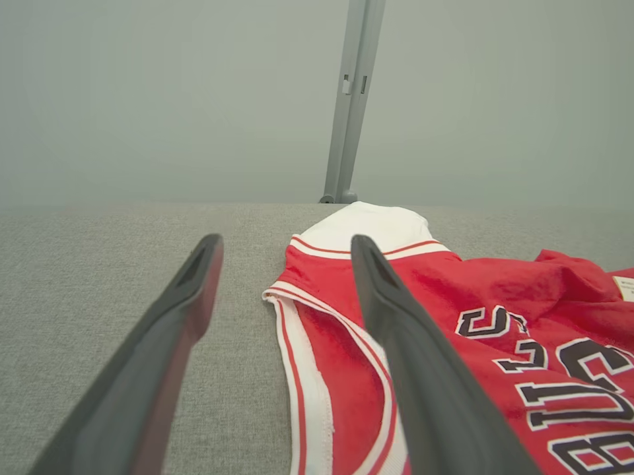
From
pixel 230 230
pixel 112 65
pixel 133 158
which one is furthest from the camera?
pixel 133 158

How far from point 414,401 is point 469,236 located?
1.235 ft

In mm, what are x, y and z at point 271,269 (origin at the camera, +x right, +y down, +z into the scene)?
(-43, 30, 299)

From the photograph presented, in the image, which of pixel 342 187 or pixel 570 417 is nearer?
pixel 570 417

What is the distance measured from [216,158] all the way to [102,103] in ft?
0.80

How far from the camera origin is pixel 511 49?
0.70 meters

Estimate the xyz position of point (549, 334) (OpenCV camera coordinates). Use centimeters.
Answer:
(17.5, 7.3, 26.5)

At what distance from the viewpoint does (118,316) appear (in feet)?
0.76

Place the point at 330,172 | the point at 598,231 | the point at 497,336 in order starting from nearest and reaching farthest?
the point at 497,336 < the point at 598,231 < the point at 330,172

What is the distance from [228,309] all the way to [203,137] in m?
0.51

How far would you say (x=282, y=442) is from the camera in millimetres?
180

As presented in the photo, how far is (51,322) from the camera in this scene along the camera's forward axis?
0.709 feet

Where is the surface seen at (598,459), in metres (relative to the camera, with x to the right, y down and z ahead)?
(0.151, 0.120, 0.186)

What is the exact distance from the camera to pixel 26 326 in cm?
21.0

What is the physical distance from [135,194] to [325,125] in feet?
1.48

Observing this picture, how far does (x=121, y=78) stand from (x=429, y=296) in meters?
0.64

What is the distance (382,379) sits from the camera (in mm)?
201

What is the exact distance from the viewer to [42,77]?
523 mm

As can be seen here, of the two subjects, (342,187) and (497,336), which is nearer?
(497,336)

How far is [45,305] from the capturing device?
22.8cm

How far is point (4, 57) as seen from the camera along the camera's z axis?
49.0 centimetres

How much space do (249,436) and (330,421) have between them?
4.7cm

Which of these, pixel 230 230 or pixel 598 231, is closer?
pixel 230 230
